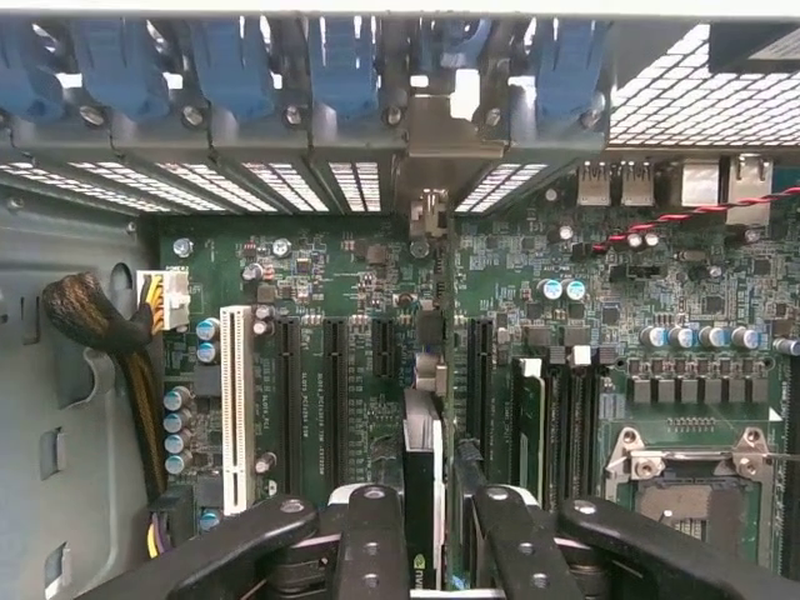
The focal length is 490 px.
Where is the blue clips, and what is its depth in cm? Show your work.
Pixel: (339, 64)
Endpoints: (310, 71), (373, 67)
Span in the image = √((373 − 310)² + (71 − 67)²) = 63 px
True span ≈ 1.1 cm
Depth = focal length × true span / span in the image = 490 × 1.1 / 63 = 8.6 cm
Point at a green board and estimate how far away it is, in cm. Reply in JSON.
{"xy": [349, 275], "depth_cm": 21.0}
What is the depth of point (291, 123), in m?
0.099
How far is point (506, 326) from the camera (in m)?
0.212
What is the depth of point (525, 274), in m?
0.211
